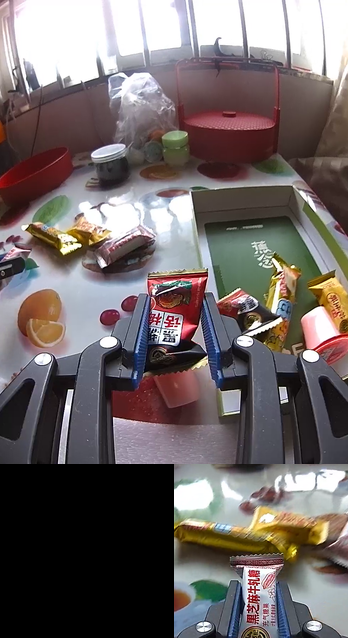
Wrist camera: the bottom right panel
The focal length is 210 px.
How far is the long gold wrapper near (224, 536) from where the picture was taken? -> It's 188 mm away.
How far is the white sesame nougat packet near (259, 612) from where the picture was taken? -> It's 100 mm away.
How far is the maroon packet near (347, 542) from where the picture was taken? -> It's 191 mm away.
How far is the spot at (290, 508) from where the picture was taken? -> It's 243 mm away.
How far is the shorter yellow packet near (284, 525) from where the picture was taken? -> It's 202 mm away.
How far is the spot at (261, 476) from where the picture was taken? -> It's 285 mm away.
